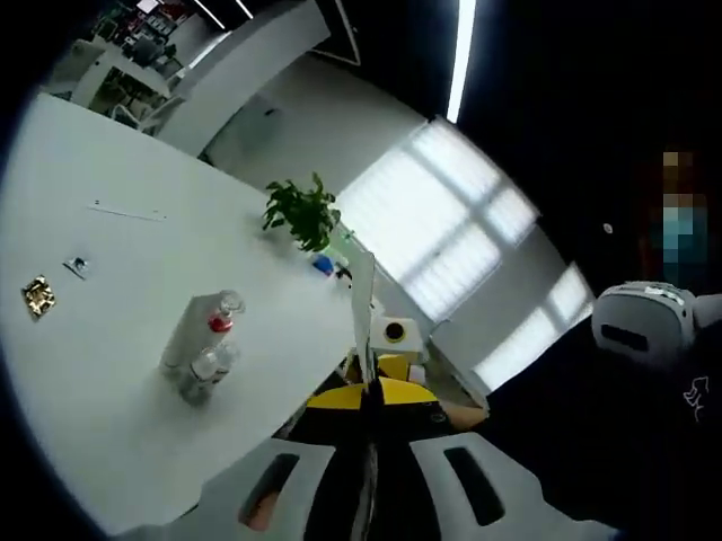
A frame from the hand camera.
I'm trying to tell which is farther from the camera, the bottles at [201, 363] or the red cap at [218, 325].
red cap
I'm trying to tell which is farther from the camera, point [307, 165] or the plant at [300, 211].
point [307, 165]
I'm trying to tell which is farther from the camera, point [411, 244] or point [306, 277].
point [411, 244]
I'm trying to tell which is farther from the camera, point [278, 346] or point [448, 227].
point [448, 227]
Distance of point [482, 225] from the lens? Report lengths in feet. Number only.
7.7
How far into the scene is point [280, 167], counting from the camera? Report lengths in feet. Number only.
8.7
